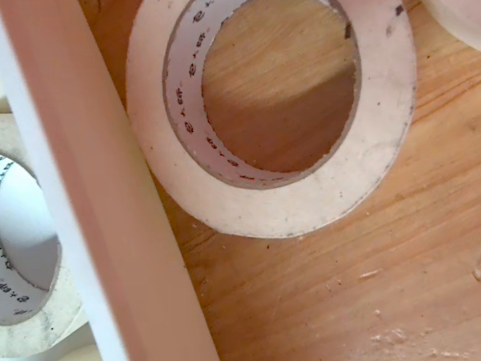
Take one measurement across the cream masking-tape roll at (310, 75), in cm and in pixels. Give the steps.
True span ≈ 11.5 cm
Opposite edges: (127, 75), (415, 75)
Span in pixels = 415 − 127 = 288 px
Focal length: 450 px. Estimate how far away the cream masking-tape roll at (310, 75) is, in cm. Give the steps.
Depth = focal length × true span ÷ span in pixels = 450 × 11.5 ÷ 288 = 18.0 cm
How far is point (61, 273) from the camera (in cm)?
20.3
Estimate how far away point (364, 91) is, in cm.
16.0
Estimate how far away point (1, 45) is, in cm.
14.1
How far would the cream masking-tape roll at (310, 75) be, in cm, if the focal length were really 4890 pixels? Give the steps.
Depth = focal length × true span ÷ span in pixels = 4890 × 11.5 ÷ 288 = 195.3 cm
